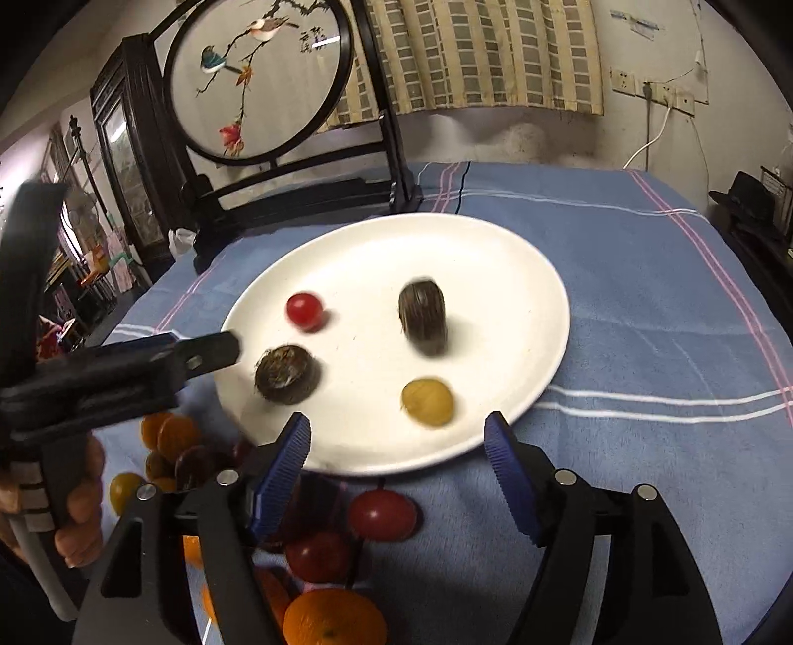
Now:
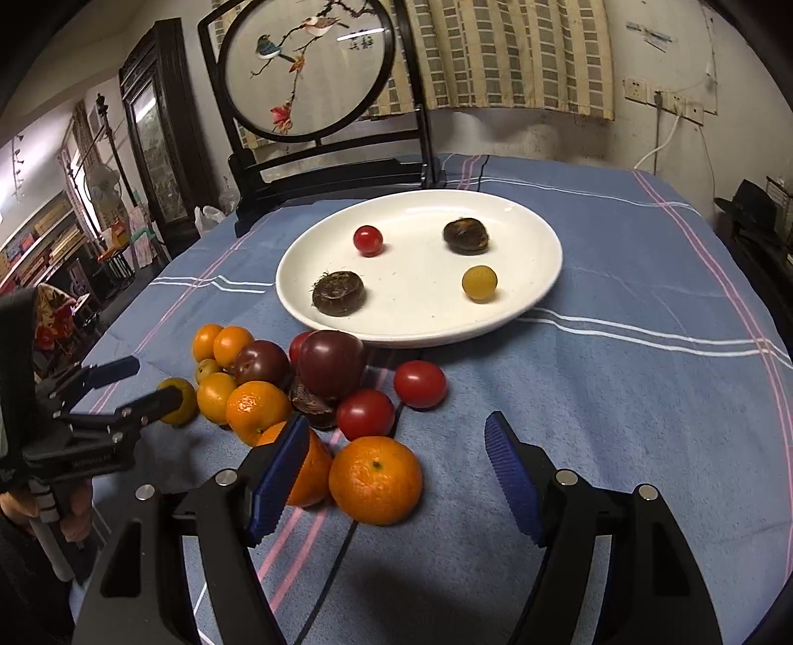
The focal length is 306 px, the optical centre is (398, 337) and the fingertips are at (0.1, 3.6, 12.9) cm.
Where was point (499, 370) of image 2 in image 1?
[486, 481]
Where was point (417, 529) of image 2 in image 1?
out of view
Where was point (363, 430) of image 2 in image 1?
[316, 577]
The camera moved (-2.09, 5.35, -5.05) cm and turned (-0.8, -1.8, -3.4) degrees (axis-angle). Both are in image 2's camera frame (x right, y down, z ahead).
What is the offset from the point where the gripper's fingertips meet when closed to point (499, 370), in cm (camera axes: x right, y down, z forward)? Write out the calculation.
Match in image 1: (486, 481)
Lens distortion: too large to triangulate
Depth by eye: about 18.6 cm
Right of the camera: about 6.4 cm
Down from the camera: about 2.1 cm
From the fingertips = (right, down, depth) - fingertips = (6.4, 2.1, 18.6) - (0.1, 3.6, 12.9) = (6.3, -1.5, 5.7) cm
Is that point where the fingertips would close? no
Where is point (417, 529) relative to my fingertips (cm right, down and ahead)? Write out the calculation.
Match in image 1: out of view, so can't triangulate
Depth by eye: about 12.8 cm
Right of the camera: about 0.9 cm
Down from the camera: about 9.4 cm
From the fingertips = (right, down, depth) - fingertips = (0.9, 9.4, 12.8) - (0.1, 3.6, 12.9) = (0.8, 5.8, -0.1) cm
Is that point where the fingertips would close? no
